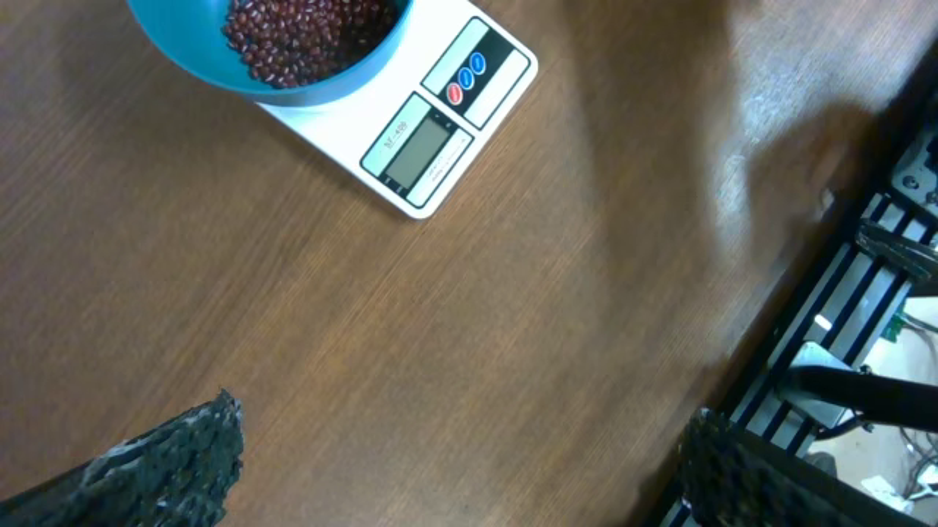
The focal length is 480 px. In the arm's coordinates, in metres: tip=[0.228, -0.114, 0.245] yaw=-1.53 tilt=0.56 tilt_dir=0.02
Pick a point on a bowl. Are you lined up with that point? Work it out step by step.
Bowl: at (181, 22)
Spot straight below the gripper: (462, 345)
Gap right in the picture ≈ -0.173 m
Gap up in the picture ≈ 0.196 m
Picture right, in the arm's axes = (cos(yaw), sin(yaw)) = (cos(-1.53), sin(-1.53)) = (0.041, -0.999)
Picture up, in the arm's axes = (-sin(yaw), cos(yaw)) = (0.999, 0.041)
Move = gap right × picture right + gap up × picture up = -0.173 × (0.041, -0.999) + 0.196 × (0.999, 0.041) = (0.189, 0.181) m
New position = tip + move = (0.228, -0.114) + (0.189, 0.181) = (0.417, 0.067) m
Distance to move = √(0.189² + 0.181²) = 0.262 m
Lined up (within 0.02 m)? 0.262 ≥ 0.02, so no
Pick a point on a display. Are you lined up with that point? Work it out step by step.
Display: at (431, 133)
Spot straight below the gripper: (462, 345)
Gap right in the picture ≈ -0.024 m
Gap up in the picture ≈ 0.152 m
Picture right, in the arm's axes = (cos(yaw), sin(yaw)) = (cos(-1.53), sin(-1.53)) = (0.041, -0.999)
Picture up, in the arm's axes = (-sin(yaw), cos(yaw)) = (0.999, 0.041)
Move = gap right × picture right + gap up × picture up = -0.024 × (0.041, -0.999) + 0.152 × (0.999, 0.041) = (0.151, 0.030) m
New position = tip + move = (0.228, -0.114) + (0.151, 0.030) = (0.379, -0.084) m
Distance to move = √(0.151² + 0.030²) = 0.154 m
Lined up (within 0.02 m)? 0.154 ≥ 0.02, so no
